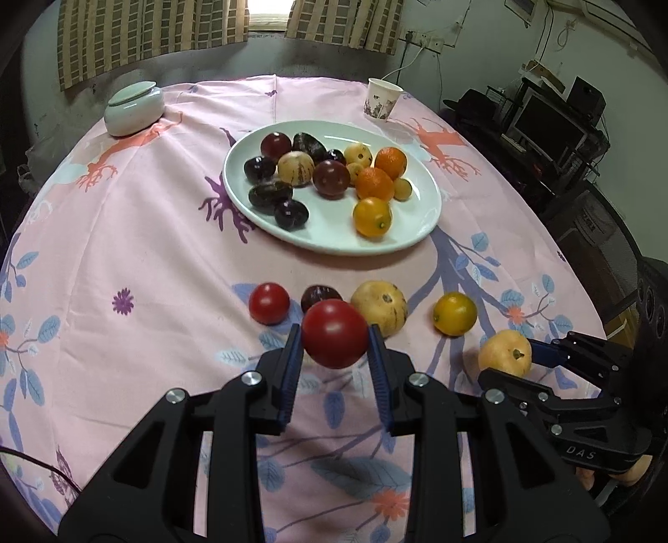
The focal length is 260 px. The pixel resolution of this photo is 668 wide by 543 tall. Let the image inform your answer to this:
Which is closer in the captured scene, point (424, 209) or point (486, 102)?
point (424, 209)

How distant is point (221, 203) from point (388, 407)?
0.245 m

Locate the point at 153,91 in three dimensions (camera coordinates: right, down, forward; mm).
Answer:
(-353, -340, 319)

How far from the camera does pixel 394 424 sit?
64 mm

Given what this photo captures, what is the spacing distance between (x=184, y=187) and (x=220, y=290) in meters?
0.155

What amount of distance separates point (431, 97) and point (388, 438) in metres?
1.490

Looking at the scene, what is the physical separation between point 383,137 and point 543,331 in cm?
34.8

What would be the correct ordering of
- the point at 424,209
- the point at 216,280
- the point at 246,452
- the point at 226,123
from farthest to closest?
the point at 226,123 > the point at 424,209 > the point at 216,280 > the point at 246,452

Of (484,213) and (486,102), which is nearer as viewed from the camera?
(484,213)

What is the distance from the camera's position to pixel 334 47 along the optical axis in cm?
83.0

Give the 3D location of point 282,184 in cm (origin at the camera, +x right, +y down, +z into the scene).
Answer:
(-4.8, -7.6, 23.1)

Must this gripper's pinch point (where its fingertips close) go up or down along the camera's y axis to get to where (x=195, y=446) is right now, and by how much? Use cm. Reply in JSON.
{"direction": "down", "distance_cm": 2.2}

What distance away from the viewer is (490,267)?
0.273 meters

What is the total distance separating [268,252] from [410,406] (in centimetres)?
18.6

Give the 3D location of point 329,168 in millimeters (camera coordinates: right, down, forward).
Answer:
(-5, -101, 257)

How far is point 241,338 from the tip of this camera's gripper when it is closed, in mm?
87

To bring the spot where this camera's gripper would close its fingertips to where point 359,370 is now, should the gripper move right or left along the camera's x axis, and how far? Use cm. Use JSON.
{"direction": "right", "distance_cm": 2.0}

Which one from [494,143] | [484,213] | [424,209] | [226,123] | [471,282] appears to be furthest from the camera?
[494,143]

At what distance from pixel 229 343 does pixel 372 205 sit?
17.2cm

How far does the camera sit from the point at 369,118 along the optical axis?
45.7 centimetres

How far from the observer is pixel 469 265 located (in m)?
0.268

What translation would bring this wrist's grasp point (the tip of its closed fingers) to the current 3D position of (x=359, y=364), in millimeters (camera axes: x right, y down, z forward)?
(20, 40, 53)

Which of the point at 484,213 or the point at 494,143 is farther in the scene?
the point at 494,143

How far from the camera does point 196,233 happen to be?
228 millimetres

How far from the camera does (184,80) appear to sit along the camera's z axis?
0.757m

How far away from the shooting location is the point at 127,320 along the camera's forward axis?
0.531 feet

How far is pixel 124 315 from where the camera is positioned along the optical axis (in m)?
0.163
